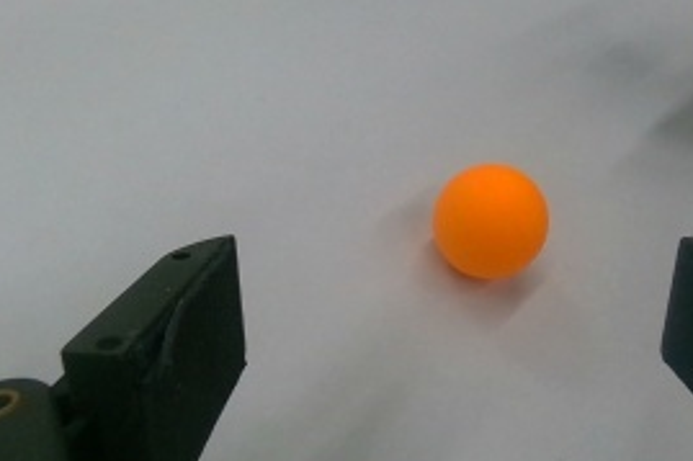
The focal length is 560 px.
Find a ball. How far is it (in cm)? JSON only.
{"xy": [490, 220], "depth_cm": 18.2}
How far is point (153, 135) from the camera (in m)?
0.218
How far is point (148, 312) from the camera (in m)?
0.074
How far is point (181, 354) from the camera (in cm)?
7.6
